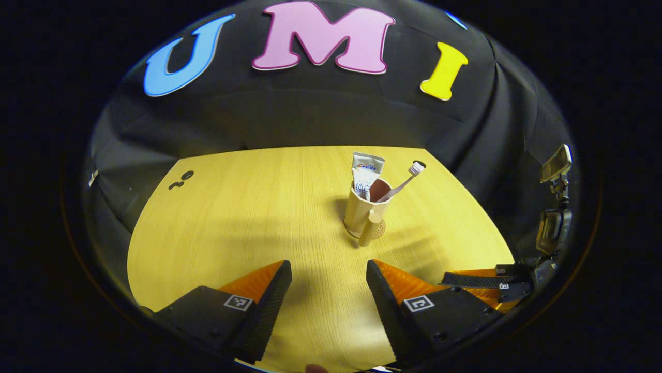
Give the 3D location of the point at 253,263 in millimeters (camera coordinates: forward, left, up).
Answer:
(250, 138, -151)

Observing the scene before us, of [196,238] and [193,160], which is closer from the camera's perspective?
[196,238]

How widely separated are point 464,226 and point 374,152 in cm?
42.1

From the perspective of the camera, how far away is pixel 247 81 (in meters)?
0.30

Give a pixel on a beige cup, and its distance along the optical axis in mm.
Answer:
(362, 207), 267 mm

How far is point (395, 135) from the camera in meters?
0.55

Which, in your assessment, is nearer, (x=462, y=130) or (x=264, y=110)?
(x=264, y=110)

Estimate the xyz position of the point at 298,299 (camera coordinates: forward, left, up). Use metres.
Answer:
(0.211, 0.050, -0.201)

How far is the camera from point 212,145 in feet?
1.52

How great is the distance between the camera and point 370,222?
0.764ft

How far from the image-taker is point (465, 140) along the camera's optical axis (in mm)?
551

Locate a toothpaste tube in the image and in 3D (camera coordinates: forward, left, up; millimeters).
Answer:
[366,170], at (261, -60, 36)

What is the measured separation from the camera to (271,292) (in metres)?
0.08

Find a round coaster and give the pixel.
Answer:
(381, 229)

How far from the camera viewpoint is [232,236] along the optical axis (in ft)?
0.94

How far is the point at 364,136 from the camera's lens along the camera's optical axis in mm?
542

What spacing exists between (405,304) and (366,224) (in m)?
0.18

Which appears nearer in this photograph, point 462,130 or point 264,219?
point 264,219

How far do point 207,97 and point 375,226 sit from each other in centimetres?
55.0

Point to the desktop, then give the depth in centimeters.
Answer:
(248, 217), 32.8 centimeters

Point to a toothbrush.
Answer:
(408, 177)

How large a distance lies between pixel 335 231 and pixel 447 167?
73.6cm
